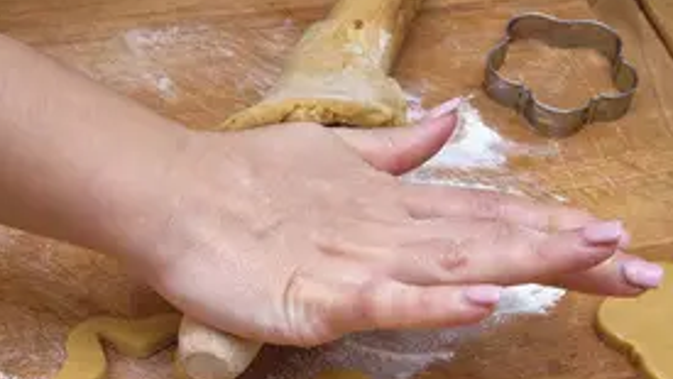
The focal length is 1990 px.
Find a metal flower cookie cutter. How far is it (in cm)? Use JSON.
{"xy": [561, 40], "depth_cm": 81.2}
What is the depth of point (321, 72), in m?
0.74
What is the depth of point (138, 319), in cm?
70.0
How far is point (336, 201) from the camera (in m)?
0.66
